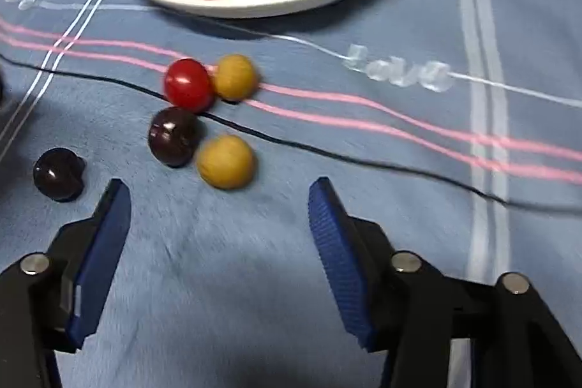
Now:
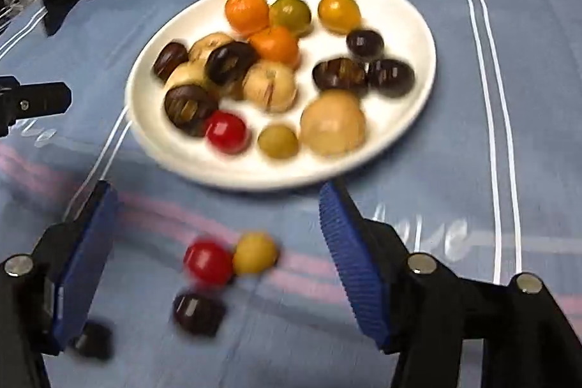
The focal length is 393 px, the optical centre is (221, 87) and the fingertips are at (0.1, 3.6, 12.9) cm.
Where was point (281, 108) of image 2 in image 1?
out of view
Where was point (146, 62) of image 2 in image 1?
out of view
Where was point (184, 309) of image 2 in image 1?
[160, 134]
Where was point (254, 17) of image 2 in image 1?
out of view
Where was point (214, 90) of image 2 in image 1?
out of view
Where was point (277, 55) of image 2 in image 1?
out of view
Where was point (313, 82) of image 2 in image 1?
out of view
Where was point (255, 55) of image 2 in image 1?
out of view
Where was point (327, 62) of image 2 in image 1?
out of view
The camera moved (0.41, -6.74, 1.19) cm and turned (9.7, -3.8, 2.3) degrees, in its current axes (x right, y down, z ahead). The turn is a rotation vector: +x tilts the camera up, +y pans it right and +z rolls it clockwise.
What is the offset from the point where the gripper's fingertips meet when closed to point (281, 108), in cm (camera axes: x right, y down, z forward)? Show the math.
Match in image 1: out of view, so can't triangulate
Estimated depth ≈ 29.2 cm
Right of the camera = (x − centre x) × depth ÷ focal length = (281 − 221) × 29.2 ÷ 393 = 4.5 cm
Down from the camera = (y − centre y) × depth ÷ focal length = (108 − 87) × 29.2 ÷ 393 = 1.6 cm
From the fingertips = (right, down, depth) − fingertips = (4.5, 1.6, 29.2) − (0.1, 3.6, 12.9) = (4.4, -2.0, 16.3) cm
Would the fingertips close on that exact spot? no
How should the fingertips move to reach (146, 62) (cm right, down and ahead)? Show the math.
Match in image 1: out of view, so can't triangulate
Estimated depth ≈ 36.3 cm
Right of the camera ≈ -7.1 cm
Down from the camera ≈ -2.3 cm
From the fingertips = (right, down, depth) − fingertips = (-7.1, -2.3, 36.3) − (0.1, 3.6, 12.9) = (-7.2, -5.9, 23.4) cm
Would the fingertips close on that exact spot? no
